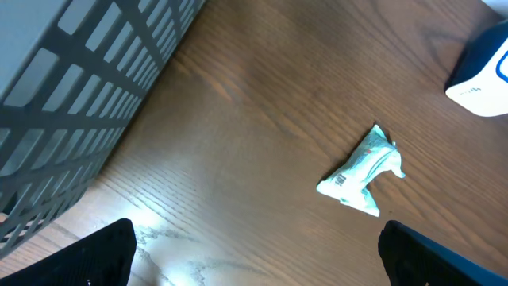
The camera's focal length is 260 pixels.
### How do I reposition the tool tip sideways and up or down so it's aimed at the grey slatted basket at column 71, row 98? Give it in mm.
102mm to the left and 32mm up to line up with the grey slatted basket at column 71, row 98.

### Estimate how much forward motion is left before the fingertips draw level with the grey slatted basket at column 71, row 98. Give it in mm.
Roughly 68mm ahead of the tips.

